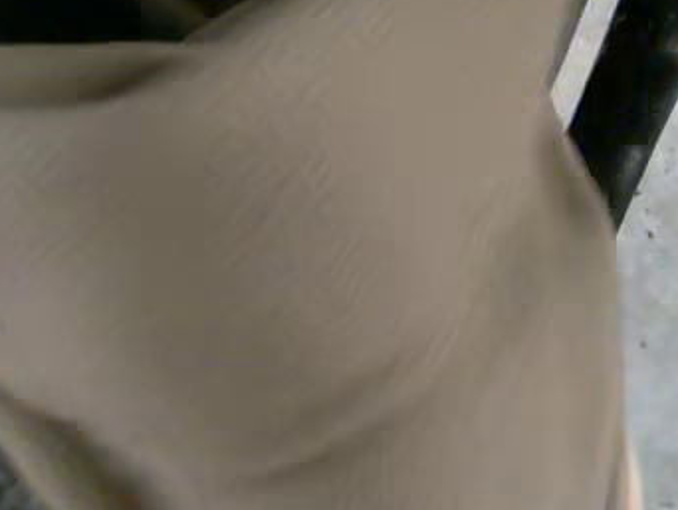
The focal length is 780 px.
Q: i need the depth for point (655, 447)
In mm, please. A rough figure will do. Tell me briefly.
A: The depth is 499 mm.
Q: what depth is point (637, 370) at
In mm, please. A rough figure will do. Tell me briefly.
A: About 507 mm.
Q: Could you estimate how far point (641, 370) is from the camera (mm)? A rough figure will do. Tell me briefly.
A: Approximately 506 mm.
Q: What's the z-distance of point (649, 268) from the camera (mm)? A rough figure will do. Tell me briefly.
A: 515 mm, roughly.
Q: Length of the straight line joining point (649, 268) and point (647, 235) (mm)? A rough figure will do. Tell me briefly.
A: roughly 22 mm
